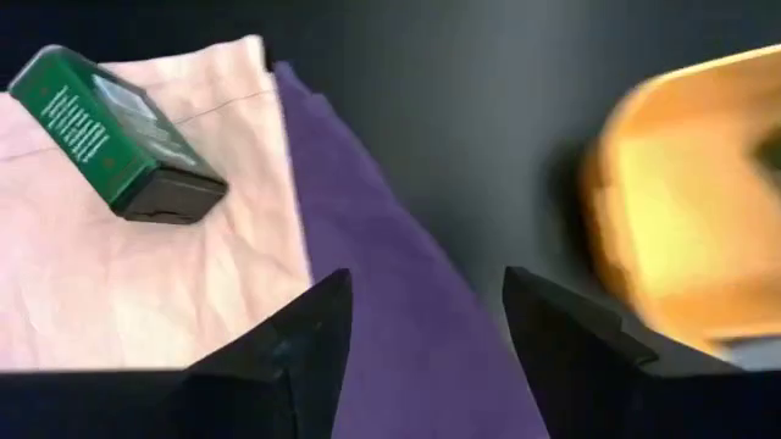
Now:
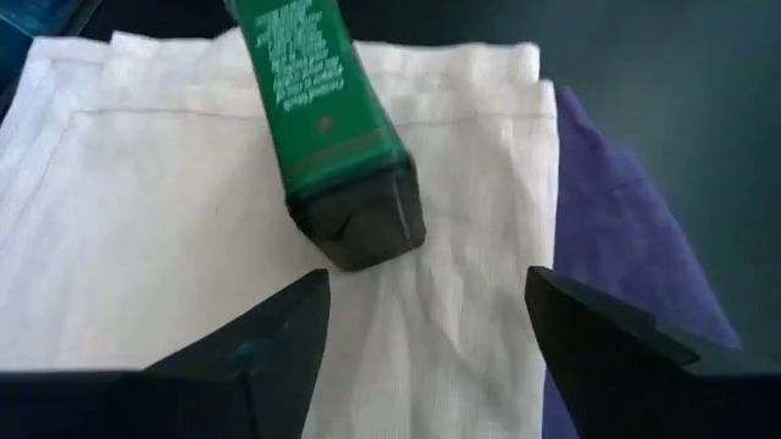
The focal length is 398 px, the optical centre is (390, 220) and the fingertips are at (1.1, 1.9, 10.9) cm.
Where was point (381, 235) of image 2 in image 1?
[189, 208]
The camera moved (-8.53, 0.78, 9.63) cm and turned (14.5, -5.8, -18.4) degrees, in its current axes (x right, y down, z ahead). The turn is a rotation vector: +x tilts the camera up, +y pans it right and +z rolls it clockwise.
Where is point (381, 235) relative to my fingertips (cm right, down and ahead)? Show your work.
Match in image 1: (189, 208)
Lens distortion: small
Without the rotation = (189, 208) rotated by (-14.5, 5.8, 18.4) degrees = (234, 252)
Disparity in x = 234 − 381 = -147 px
Pixels from centre = 234 − 390 = -156 px
Depth = (focal length × move right − pixels from centre × move ahead) / disparity = (398 × (-8.53) − (-156) × 9.63) / (-147) = (-3394.94 − (-1502.28)) / (-147) = -1892.66 / (-147) = 12.9 cm
Right of the camera = (x − centre x) × depth / focal length = (381 − 390) × 12.9 / 398 = -0.3 cm
Down from the camera = (y − centre y) × depth / focal length = (235 − 220) × 12.9 / 398 = 0.5 cm
From the fingertips = (right, down, depth) − fingertips = (-0.3, 0.5, 12.9) − (1.1, 1.9, 10.9) = (-1.4, -1.4, 2.0) cm
Between the fingers? no
